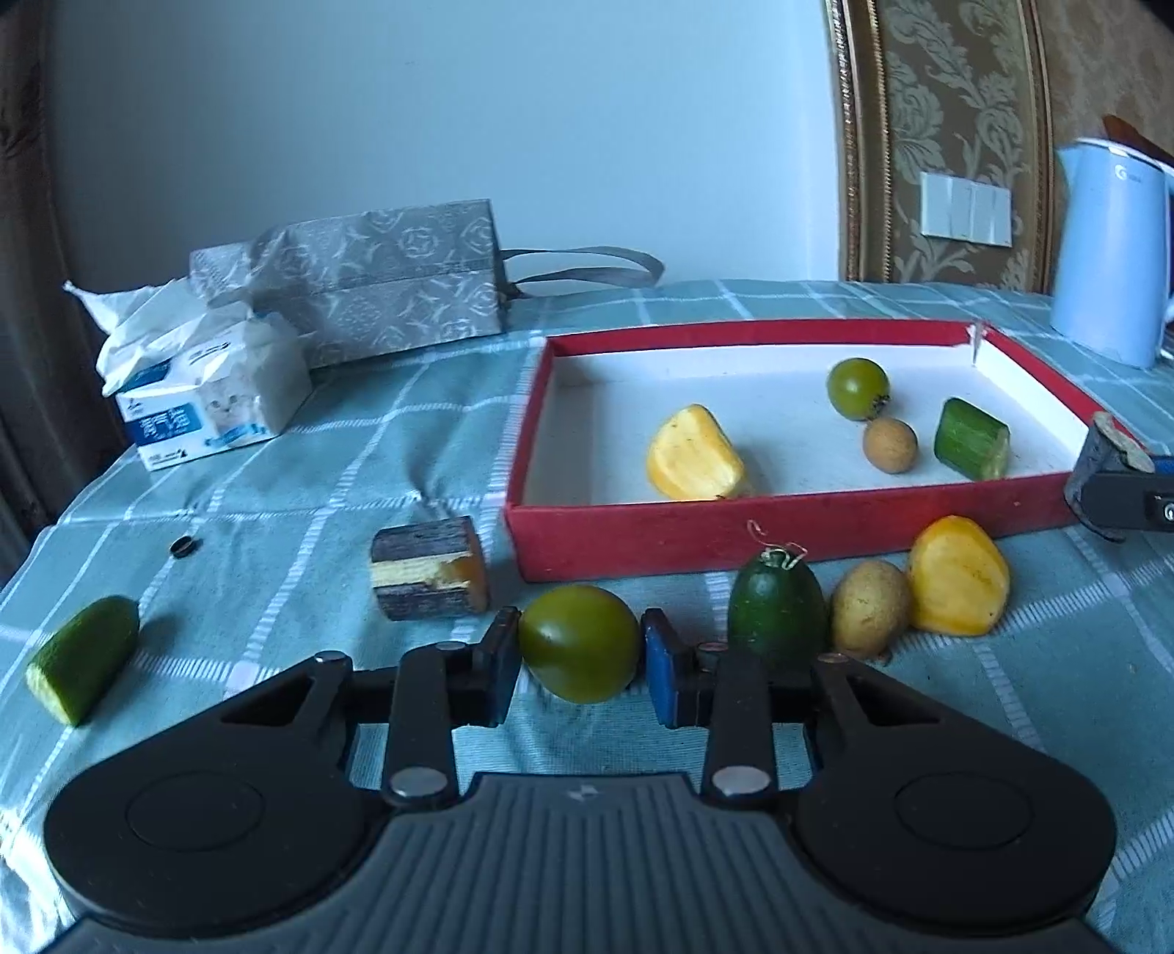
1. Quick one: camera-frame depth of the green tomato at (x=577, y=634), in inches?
~5.2 inches
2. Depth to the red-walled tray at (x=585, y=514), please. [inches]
~7.1 inches
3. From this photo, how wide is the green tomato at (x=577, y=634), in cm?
~3.0 centimeters
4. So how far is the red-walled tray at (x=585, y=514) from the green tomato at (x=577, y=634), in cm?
~5.5 centimeters
